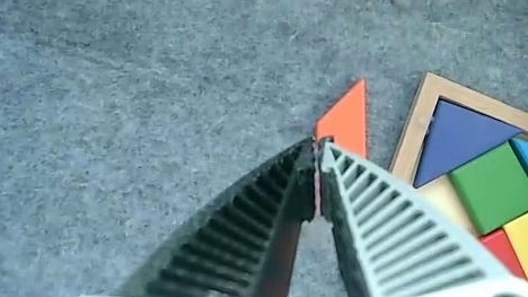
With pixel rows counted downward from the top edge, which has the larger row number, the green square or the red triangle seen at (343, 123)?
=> The green square.
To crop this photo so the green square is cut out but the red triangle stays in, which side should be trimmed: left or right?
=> Right.
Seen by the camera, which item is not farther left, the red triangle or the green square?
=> The green square.
